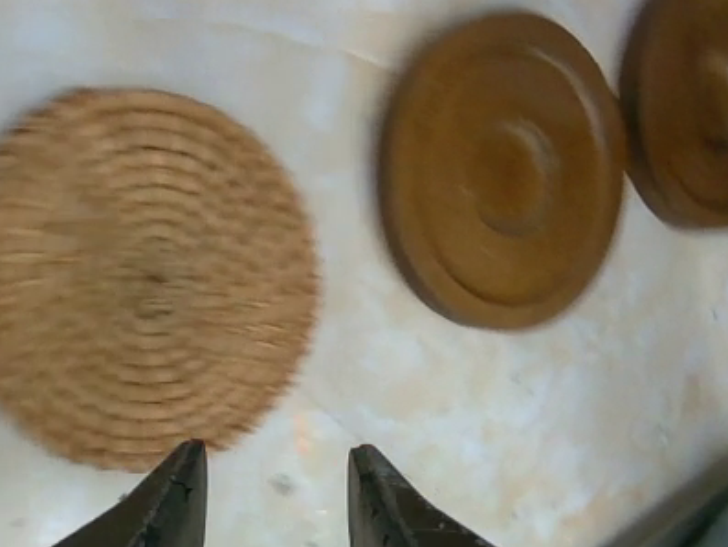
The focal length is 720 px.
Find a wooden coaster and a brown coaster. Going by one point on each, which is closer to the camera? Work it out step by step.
Wooden coaster: pixel (503, 136), depth ≈ 24.9 cm
Brown coaster: pixel (136, 256), depth ≈ 19.9 cm
Compare the depths: 19.9 < 24.9
Closer: brown coaster
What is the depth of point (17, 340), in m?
0.188
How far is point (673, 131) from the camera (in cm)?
28.3
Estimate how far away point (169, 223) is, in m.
0.202
